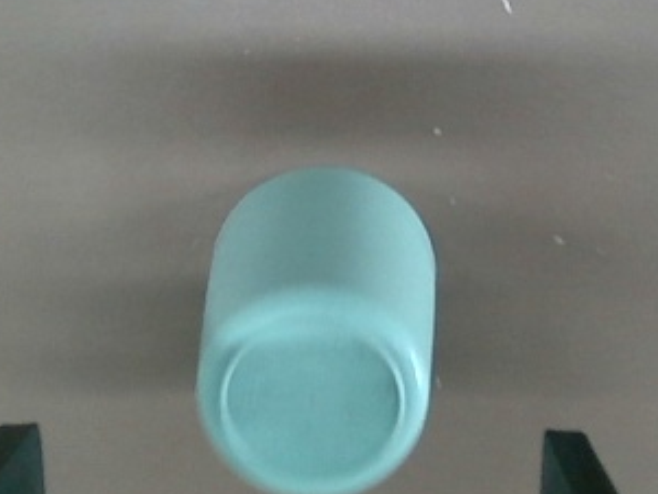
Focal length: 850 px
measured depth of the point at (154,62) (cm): 26.1
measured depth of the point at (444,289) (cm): 28.5
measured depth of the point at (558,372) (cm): 29.4
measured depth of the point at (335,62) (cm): 26.0
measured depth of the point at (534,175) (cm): 27.1
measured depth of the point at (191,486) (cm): 31.1
